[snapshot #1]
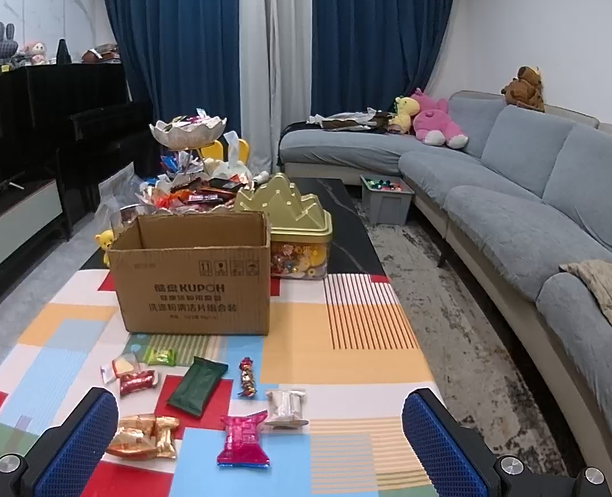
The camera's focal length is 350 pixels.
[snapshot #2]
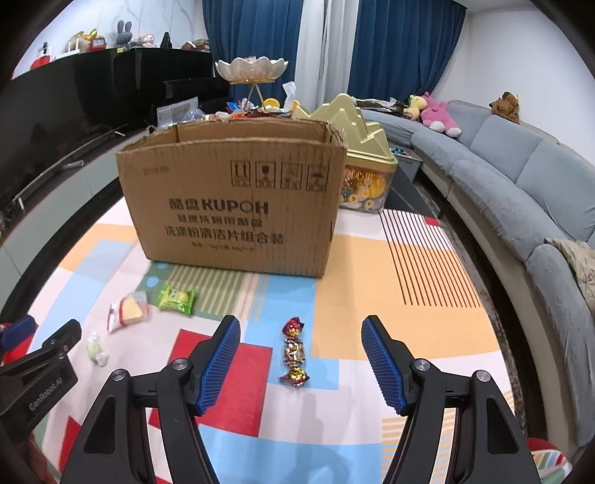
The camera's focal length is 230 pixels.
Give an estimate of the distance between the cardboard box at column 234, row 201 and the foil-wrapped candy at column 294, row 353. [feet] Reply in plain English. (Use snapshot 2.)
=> The vector from the cardboard box at column 234, row 201 to the foil-wrapped candy at column 294, row 353 has a length of 0.5ft.
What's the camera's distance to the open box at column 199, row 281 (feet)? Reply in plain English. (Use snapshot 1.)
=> The z-distance from the camera to the open box at column 199, row 281 is 1.5ft.
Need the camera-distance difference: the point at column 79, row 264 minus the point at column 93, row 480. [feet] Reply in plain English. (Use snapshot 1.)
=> The offset in depth of the point at column 79, row 264 relative to the point at column 93, row 480 is 4.1ft.
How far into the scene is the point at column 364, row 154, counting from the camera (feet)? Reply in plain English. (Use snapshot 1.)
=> The depth of the point at column 364, row 154 is 6.9ft.
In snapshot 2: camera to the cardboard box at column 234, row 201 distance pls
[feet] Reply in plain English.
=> The camera's distance to the cardboard box at column 234, row 201 comes out to 0.7ft.
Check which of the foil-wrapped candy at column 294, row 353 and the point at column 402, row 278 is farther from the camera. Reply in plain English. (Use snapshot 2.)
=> Comparing how far the foil-wrapped candy at column 294, row 353 and the point at column 402, row 278 are from the camera, the farther is the point at column 402, row 278.
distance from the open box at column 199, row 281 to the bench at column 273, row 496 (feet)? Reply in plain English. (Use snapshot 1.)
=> The distance of the open box at column 199, row 281 from the bench at column 273, row 496 is about 1.0ft.
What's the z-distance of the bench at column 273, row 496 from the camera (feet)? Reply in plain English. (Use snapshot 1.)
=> The scene depth at the bench at column 273, row 496 is 1.0ft.
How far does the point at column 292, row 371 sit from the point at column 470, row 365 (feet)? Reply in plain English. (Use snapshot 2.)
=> Straight-line distance, the point at column 470, row 365 to the point at column 292, row 371: 0.7ft.
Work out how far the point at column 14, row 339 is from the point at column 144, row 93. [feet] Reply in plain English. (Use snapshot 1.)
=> The vector from the point at column 14, row 339 to the point at column 144, row 93 has a length of 7.8ft.
